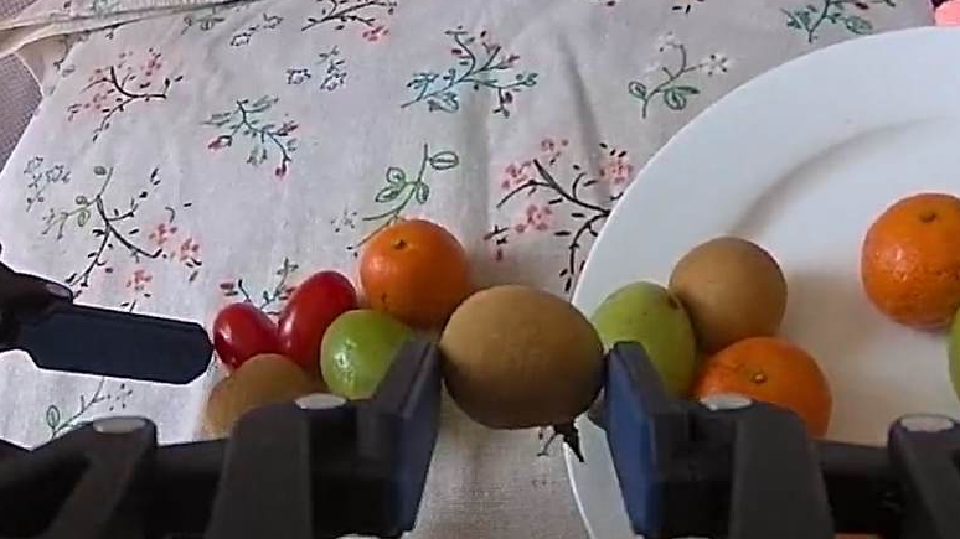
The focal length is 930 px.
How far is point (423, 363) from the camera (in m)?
0.128
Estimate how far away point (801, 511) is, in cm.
7.3
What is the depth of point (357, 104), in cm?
33.1
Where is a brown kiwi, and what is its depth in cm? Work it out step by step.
Position in the image: (519, 353)
Edge pixels: (520, 286), (520, 428)
Apparent span = 428 − 286 = 142 px
Actual span ≈ 2.2 cm
Depth = focal length × actual span ÷ apparent span = 930 × 2.2 ÷ 142 = 14.4 cm
